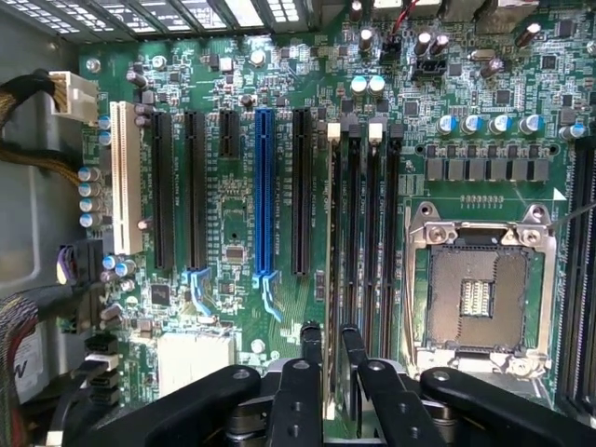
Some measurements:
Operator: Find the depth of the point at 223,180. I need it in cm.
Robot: 21.2
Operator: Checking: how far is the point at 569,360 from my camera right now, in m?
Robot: 0.192
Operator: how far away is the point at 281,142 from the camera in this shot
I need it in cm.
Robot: 20.4
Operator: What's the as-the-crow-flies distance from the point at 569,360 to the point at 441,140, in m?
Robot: 0.135
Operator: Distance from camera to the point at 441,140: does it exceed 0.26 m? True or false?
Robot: False
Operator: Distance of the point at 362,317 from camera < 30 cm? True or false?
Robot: True
